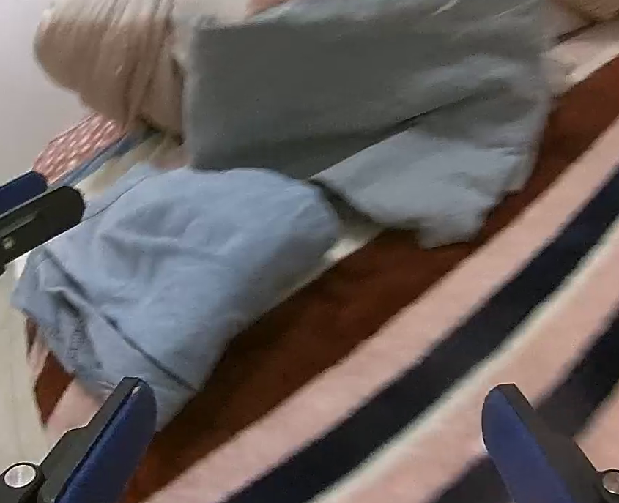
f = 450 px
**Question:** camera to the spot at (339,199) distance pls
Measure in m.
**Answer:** 0.357 metres.

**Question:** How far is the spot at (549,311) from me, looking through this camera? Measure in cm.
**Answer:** 24.3 centimetres.

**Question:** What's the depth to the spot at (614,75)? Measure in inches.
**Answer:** 16.0 inches.

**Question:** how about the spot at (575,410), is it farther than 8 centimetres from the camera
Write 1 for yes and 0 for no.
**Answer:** 1

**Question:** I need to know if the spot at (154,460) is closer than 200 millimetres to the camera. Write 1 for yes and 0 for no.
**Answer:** 0

